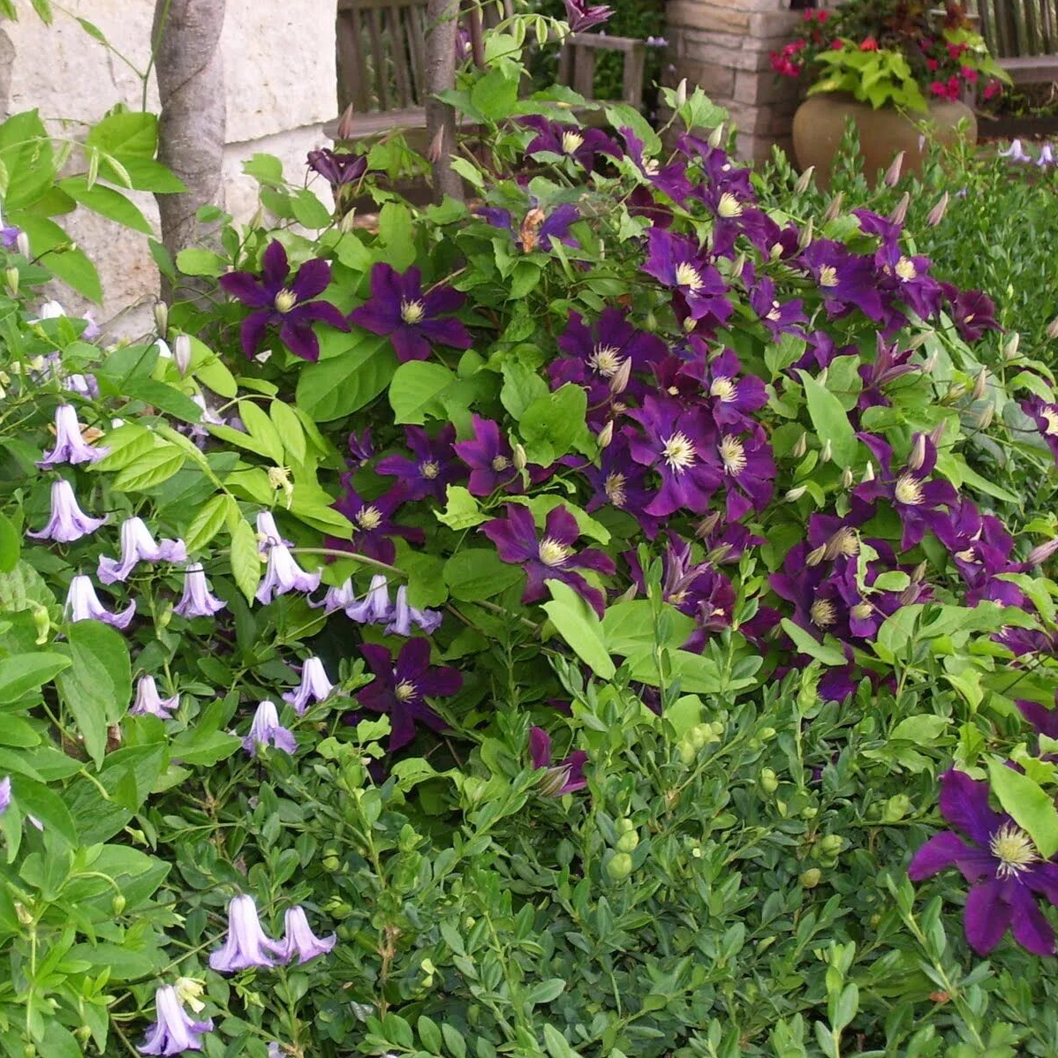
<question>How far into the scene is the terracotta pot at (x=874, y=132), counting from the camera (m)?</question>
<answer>4.85</answer>
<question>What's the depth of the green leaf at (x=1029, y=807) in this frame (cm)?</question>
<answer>119</answer>
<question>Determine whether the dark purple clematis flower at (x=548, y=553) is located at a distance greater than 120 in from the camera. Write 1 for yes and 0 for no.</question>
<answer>0</answer>
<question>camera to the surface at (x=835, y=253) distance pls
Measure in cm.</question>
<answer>163</answer>
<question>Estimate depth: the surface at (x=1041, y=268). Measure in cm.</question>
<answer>208</answer>
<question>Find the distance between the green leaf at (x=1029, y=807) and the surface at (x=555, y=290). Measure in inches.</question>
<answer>23</answer>
